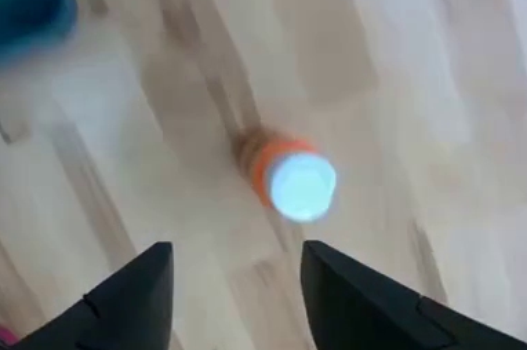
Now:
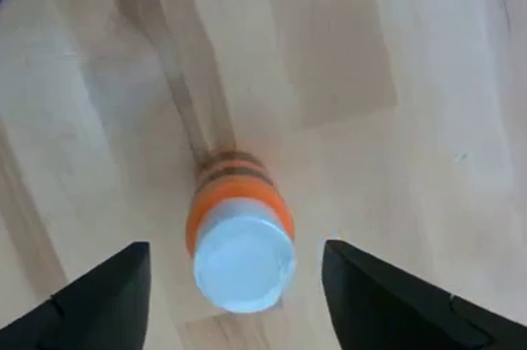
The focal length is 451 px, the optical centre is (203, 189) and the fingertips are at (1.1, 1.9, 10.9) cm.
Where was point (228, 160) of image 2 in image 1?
[258, 137]
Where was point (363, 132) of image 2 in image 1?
[356, 107]
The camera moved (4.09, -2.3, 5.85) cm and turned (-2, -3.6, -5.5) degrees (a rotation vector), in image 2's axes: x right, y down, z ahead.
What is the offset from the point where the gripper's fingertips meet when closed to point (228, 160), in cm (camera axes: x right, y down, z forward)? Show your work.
In image 1: (258, 137)
Lens distortion: small
Without the rotation = (258, 137) rotated by (2, 3.6, 5.5) degrees = (293, 127)
Disparity in x = 293 - 228 = 65 px
Pixels from centre = 293 - 203 = 90 px
Depth = (focal length * move right - pixels from centre * move ahead) / disparity = (451 * 4.09 - 90 * 5.85) / 65 = (1844.59 - 526.5) / 65 = 1318.09 / 65 = 20.3 cm
Right of the camera = (x - centre x) * depth / focal length = (228 - 203) * 20.3 / 451 = 1.1 cm
Down from the camera = (y - centre y) * depth / focal length = (160 - 189) * 20.3 / 451 = -1.3 cm
From the fingertips = (right, down, depth) - fingertips = (1.1, -1.3, 20.3) - (1.1, 1.9, 10.9) = (0.0, -3.2, 9.4) cm
Between the fingers? no
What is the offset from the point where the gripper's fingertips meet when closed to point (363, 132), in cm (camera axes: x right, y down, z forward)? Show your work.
In image 1: (356, 107)
Lens distortion: small
Without the rotation = (356, 107) rotated by (2, 3.6, 5.5) degrees = (398, 105)
Disparity in x = 398 - 363 = 35 px
Pixels from centre = 398 - 203 = 195 px
Depth = (focal length * move right - pixels from centre * move ahead) / disparity = (451 * 4.09 - 195 * 5.85) / 35 = (1844.59 - 1140.75) / 35 = 703.84 / 35 = 20.1 cm
Right of the camera = (x - centre x) * depth / focal length = (363 - 203) * 20.1 / 451 = 7.1 cm
Down from the camera = (y - centre y) * depth / focal length = (132 - 189) * 20.1 / 451 = -2.5 cm
From the fingertips = (right, down, depth) - fingertips = (7.1, -2.5, 20.1) - (1.1, 1.9, 10.9) = (6.0, -4.4, 9.2) cm
Between the fingers? no
